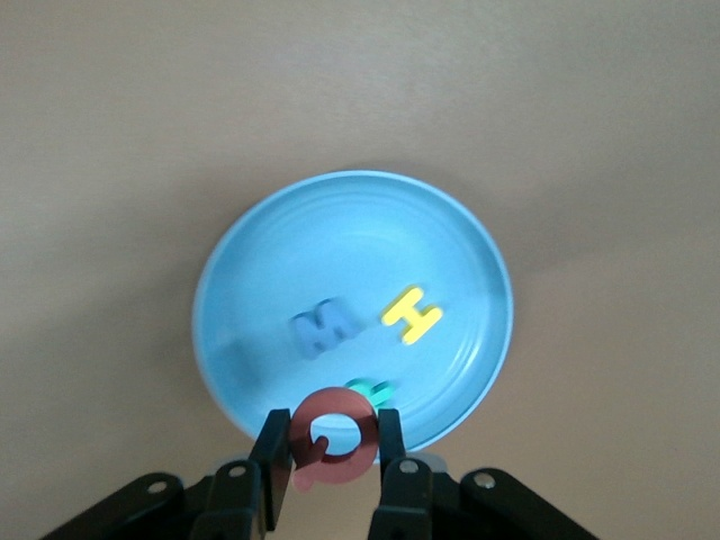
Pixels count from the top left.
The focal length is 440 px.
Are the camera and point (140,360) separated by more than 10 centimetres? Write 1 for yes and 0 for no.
1
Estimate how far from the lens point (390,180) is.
That's 25.1 centimetres.
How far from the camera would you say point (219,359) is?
27.3 centimetres from the camera.
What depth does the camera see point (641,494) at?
37.0 centimetres or so.
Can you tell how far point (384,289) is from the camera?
Depth: 28.5 centimetres.
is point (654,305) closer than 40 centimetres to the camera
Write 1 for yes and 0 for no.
1
